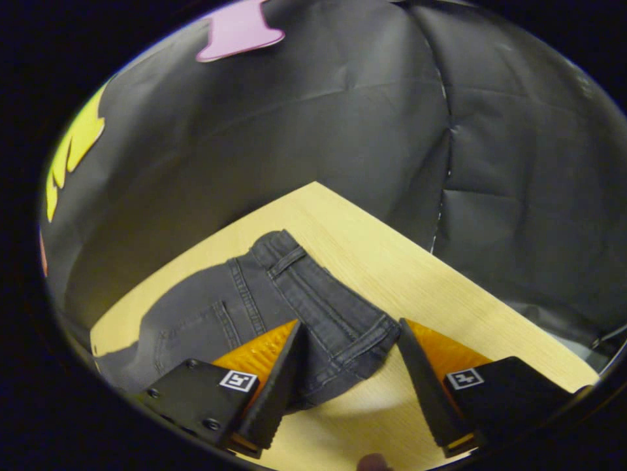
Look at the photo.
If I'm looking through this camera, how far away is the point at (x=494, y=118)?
281mm
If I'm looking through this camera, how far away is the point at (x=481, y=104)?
283mm
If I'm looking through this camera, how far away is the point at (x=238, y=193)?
329mm
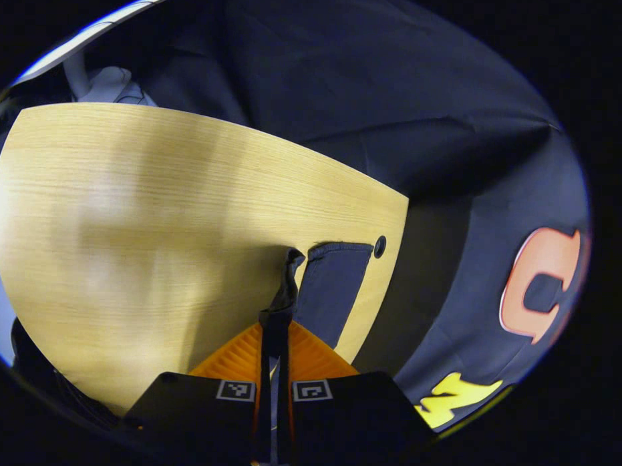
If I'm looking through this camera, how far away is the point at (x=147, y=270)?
171mm
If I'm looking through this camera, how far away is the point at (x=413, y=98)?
386mm
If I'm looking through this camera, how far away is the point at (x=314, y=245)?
326mm
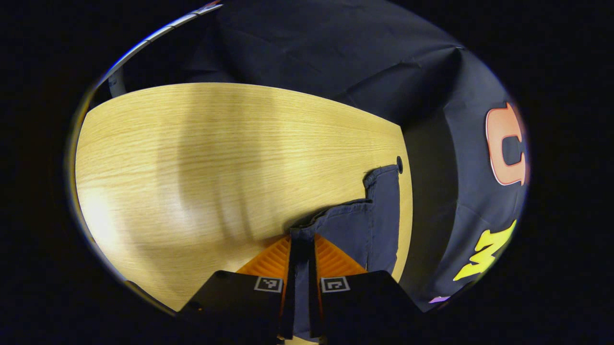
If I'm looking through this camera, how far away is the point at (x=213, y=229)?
113mm
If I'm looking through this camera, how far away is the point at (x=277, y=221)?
155mm
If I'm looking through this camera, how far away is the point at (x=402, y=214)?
397mm
